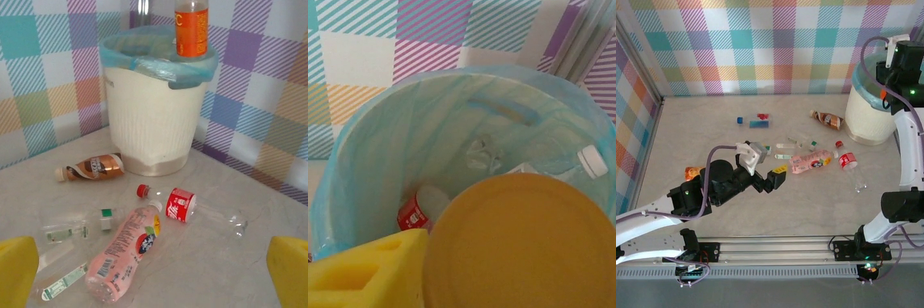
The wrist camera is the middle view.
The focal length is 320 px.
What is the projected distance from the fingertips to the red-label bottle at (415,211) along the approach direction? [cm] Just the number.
17.2
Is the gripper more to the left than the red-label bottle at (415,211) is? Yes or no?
No.
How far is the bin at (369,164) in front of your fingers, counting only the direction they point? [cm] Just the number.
15.5
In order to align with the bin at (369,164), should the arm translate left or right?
left
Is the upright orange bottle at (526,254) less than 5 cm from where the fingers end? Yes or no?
Yes.
